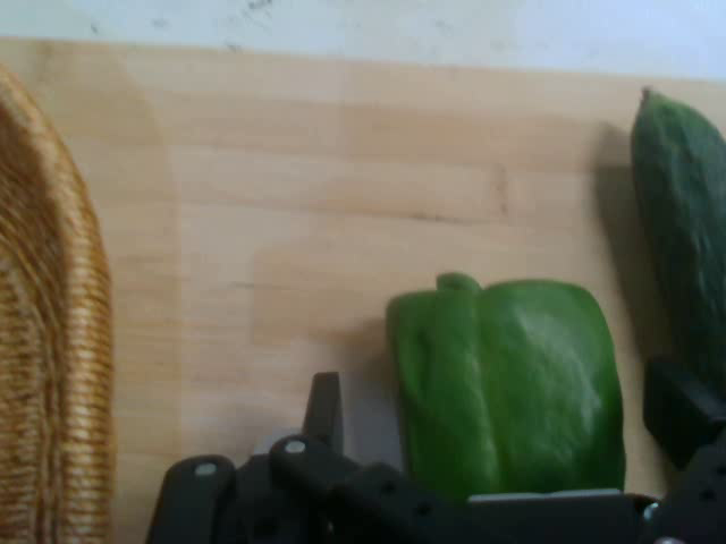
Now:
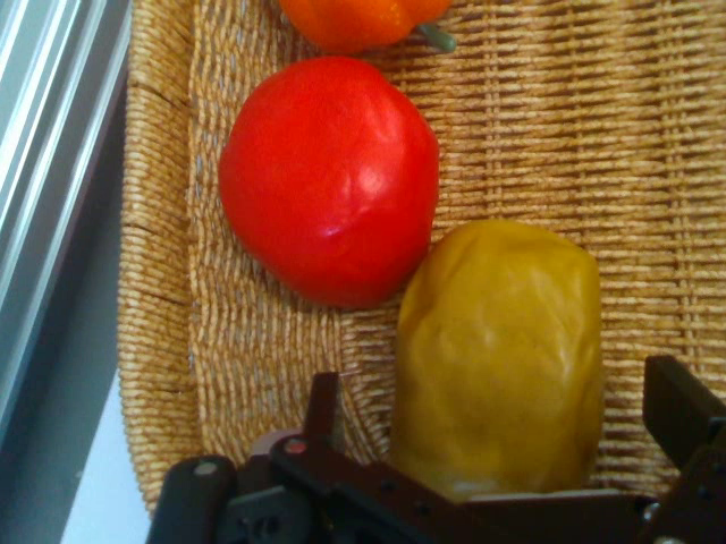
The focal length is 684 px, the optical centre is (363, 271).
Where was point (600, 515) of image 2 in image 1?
on the gripper
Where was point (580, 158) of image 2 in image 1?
out of view
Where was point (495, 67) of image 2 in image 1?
out of view
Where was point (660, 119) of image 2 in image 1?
out of view
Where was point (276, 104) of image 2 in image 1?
out of view
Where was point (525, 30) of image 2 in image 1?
out of view
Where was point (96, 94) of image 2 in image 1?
out of view
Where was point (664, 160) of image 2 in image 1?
out of view
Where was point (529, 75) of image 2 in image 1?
out of view
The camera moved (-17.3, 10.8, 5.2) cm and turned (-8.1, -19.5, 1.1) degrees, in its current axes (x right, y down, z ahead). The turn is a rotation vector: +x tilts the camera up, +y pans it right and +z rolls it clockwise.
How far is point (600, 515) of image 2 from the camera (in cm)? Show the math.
Same point in image 1: it moves with the camera, so can't triangulate
Depth by eye ≈ 10.8 cm
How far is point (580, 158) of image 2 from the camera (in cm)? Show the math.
Same point in image 1: out of view, so can't triangulate
Depth by eye ≈ 23.4 cm
